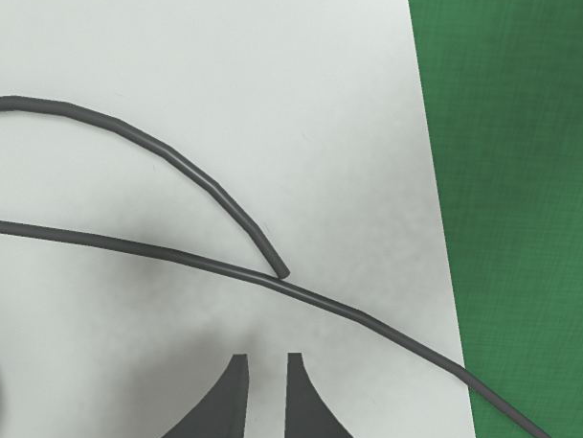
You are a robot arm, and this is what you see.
camera-to-surface at [230, 310] distance ... 8.4 inches
the surface at [13, 77] distance from the surface at [324, 363] ... 8.2 inches
the surface at [230, 258] depth value ... 8.0 inches
the surface at [256, 85] camera depth ... 6.8 inches
viewer distance to the surface at [324, 363] ... 8.9 inches
distance camera to the surface at [521, 17] ... 6.4 inches
which farther the surface at [13, 77] or the surface at [87, 386] ... the surface at [87, 386]
